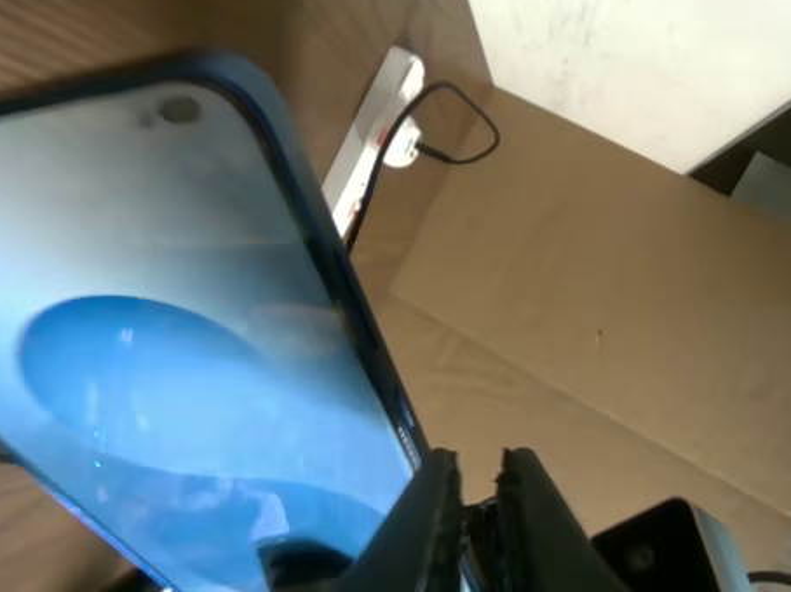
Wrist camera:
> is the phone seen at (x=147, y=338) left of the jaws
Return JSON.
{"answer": true}
